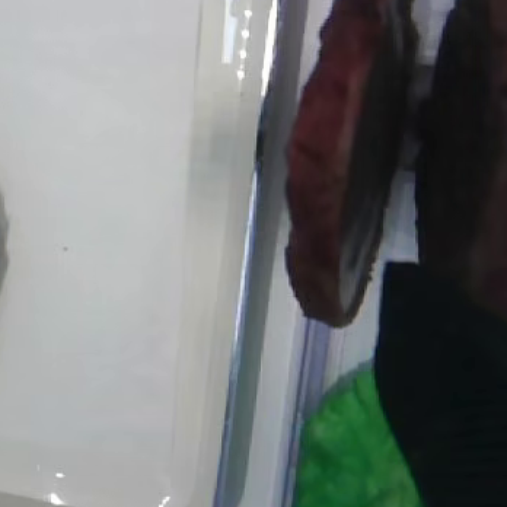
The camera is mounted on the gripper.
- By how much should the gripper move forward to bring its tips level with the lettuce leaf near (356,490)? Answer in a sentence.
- Looking down the gripper's axis, the fingertips are behind the lettuce leaf near (356,490) by 0.074 metres.
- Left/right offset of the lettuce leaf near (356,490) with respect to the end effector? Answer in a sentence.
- In the left-right direction, the lettuce leaf near (356,490) is displaced from the claw by 0.061 metres to the right.
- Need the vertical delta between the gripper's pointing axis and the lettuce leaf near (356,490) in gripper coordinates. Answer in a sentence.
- The gripper-frame vertical offset from the gripper line to the lettuce leaf near (356,490) comes out to 0.119 metres down.
